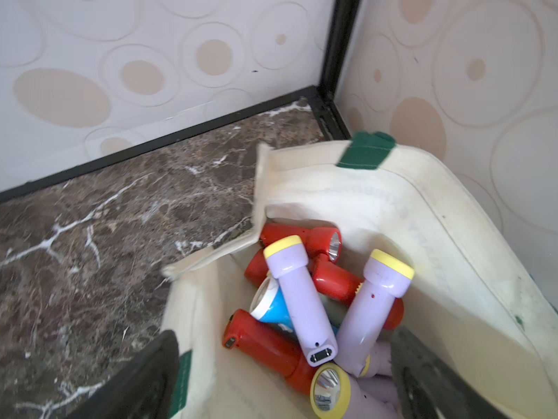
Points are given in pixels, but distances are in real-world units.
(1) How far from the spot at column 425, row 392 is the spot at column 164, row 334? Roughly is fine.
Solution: 9 centimeters
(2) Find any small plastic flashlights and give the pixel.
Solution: column 299, row 289
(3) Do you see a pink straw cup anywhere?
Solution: no
